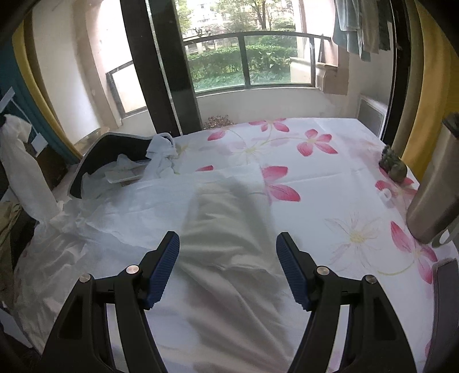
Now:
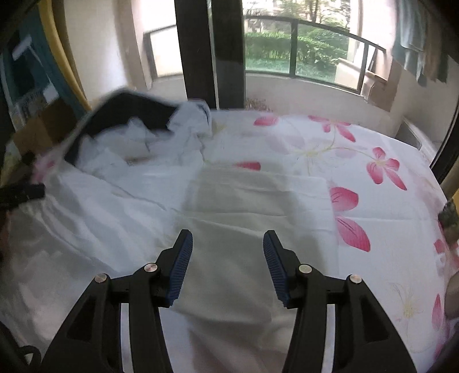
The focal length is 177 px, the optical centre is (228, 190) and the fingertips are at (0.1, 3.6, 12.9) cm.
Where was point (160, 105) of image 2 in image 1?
[137, 140]
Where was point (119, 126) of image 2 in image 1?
[111, 163]
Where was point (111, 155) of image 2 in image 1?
[108, 183]
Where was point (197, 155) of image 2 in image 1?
[169, 170]
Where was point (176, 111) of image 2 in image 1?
[150, 143]
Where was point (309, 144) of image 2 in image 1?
[249, 143]
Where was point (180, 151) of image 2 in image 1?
[157, 170]
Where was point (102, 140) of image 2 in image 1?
[99, 174]
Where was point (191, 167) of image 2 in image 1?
[166, 178]
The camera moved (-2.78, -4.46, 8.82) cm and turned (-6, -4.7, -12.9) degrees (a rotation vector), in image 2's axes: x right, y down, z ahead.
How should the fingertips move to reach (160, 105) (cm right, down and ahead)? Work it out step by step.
Match in image 1: (137, 140)
Lens distortion: too large to triangulate
Depth ≈ 21.9 cm
Right of the camera ≈ -9.8 cm
Down from the camera ≈ -12.2 cm
Offset = (right, down, depth) − fingertips = (-9.8, -12.2, 21.9) − (0.1, 3.6, 12.9) = (-9.9, -15.8, 9.0) cm
If I closed now, would that point be between the fingertips? no
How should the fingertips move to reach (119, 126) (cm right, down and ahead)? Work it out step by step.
Match in image 1: (111, 163)
Lens distortion: too large to triangulate
Depth ≈ 24.1 cm
Right of the camera ≈ -18.3 cm
Down from the camera ≈ -10.7 cm
Offset = (right, down, depth) − fingertips = (-18.3, -10.7, 24.1) − (0.1, 3.6, 12.9) = (-18.4, -14.3, 11.2) cm
If I closed now, would that point be between the fingertips? no
